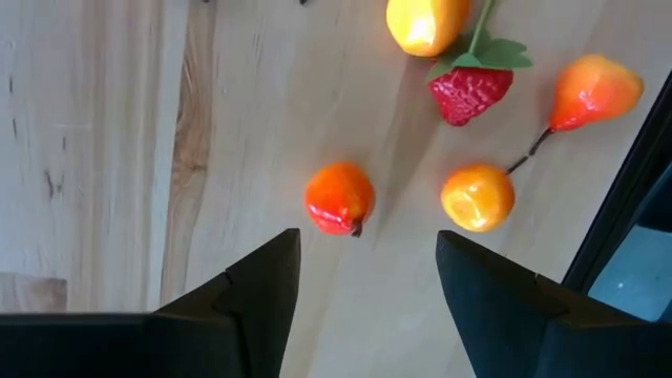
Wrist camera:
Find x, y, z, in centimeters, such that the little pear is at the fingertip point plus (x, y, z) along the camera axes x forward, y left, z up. (3.2, -9.8, 6.2)
